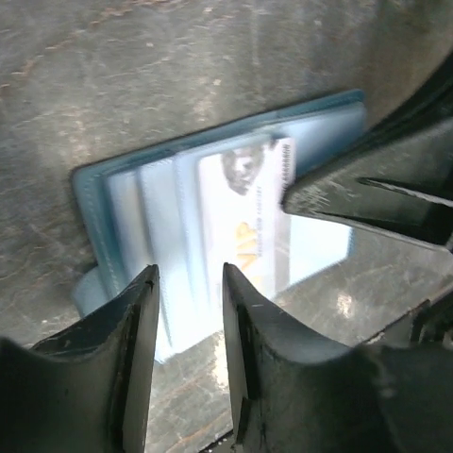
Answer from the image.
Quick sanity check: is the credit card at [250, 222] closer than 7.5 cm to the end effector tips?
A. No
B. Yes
B

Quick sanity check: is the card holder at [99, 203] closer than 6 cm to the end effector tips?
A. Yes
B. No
A

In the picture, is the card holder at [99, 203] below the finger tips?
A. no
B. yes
A

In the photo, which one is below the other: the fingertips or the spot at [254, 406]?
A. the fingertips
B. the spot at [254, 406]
B

